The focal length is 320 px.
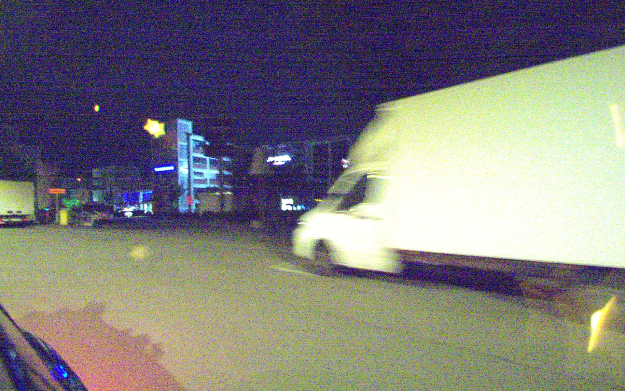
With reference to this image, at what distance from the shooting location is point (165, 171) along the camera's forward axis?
2758 inches

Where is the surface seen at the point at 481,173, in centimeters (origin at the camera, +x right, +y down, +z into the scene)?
(243, -29, 453)

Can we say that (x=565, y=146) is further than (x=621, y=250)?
Yes

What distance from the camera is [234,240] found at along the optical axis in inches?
523

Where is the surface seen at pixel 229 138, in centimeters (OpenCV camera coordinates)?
(-727, -504, 3002)

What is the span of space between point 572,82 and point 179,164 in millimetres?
71569

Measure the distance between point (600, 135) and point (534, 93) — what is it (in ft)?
2.85

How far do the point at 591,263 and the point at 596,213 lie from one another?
0.57m

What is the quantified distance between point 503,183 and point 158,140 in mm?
76792

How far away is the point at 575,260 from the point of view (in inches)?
150

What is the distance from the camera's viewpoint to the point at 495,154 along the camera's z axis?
443cm

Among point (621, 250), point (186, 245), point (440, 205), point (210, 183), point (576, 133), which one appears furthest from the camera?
point (210, 183)

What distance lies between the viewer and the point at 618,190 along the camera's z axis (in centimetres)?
362

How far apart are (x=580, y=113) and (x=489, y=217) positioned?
157 centimetres

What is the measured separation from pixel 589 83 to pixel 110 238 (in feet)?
53.4

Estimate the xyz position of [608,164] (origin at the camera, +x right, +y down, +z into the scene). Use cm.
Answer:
(339, -33, 366)

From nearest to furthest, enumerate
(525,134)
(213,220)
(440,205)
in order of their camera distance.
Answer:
(525,134) → (440,205) → (213,220)

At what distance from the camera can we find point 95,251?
33.7 feet

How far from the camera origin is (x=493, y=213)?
14.6ft

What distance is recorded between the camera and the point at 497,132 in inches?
174

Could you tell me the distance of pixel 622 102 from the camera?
361cm

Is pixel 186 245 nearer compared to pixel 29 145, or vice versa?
pixel 186 245

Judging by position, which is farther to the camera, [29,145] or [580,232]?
[29,145]
